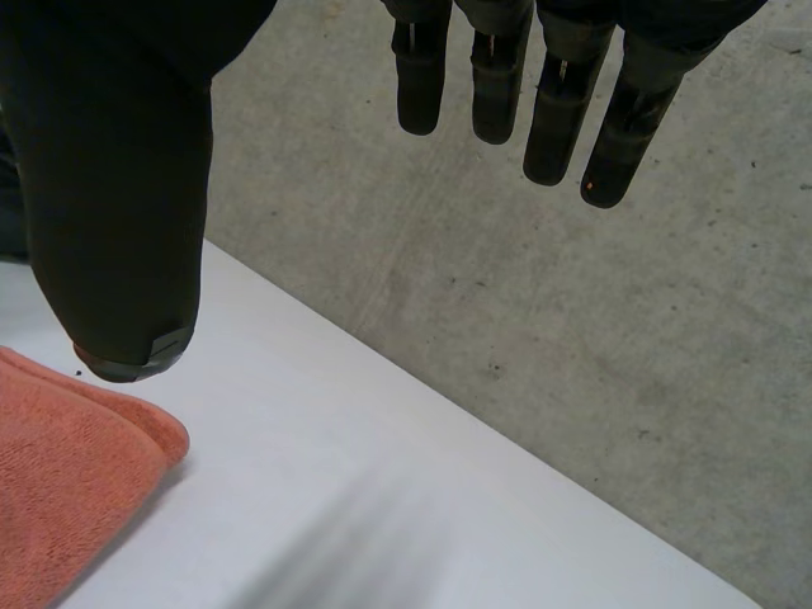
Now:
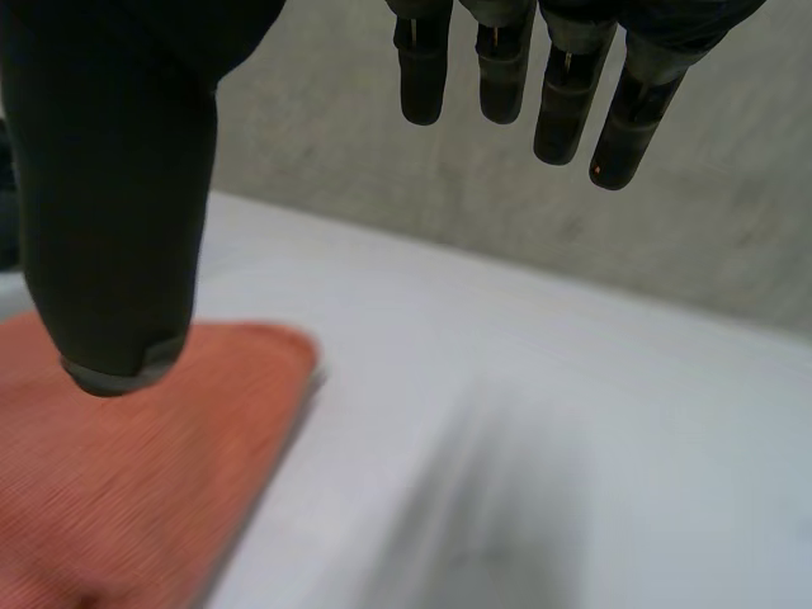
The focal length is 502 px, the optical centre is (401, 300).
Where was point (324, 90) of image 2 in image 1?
[307, 164]
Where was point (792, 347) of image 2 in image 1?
[659, 550]
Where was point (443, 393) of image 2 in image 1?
[302, 524]
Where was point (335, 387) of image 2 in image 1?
[193, 487]
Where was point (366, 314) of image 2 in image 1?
[262, 405]
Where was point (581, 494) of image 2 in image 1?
out of view
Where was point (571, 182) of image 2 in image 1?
[505, 328]
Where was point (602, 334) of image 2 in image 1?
[487, 490]
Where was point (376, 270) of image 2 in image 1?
[293, 356]
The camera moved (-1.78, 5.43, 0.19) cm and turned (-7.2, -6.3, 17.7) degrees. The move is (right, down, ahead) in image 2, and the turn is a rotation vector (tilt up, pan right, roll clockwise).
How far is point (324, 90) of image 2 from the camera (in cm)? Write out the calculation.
Match in image 1: (307, 164)
Lens distortion: small
With the camera's turn undone = (307, 164) rotated by (7.2, 6.3, -17.7) degrees = (313, 126)
Shift in y = 126 - 90 = 36 px
Pixels from centre = 126 - 300 = -174 px
Depth = (focal length * move down - pixels from centre * move ahead) / shift = (502 * 5.43 - (-174) * 0.19) / 36 = (2725.86 - (-33.06)) / 36 = 2758.92 / 36 = 76.6 cm
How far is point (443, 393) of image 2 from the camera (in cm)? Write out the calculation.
Match in image 1: (302, 524)
Lens distortion: small
With the camera's turn undone = (302, 524) rotated by (7.2, 6.3, -17.7) degrees = (420, 461)
Shift in y = 461 - 393 = 68 px
Pixels from centre = 461 - 300 = 161 px
Depth = (focal length * move down - pixels from centre * move ahead) / shift = (502 * 5.43 - 161 * 0.19) / 68 = (2725.86 - 30.59) / 68 = 2695.27 / 68 = 39.6 cm
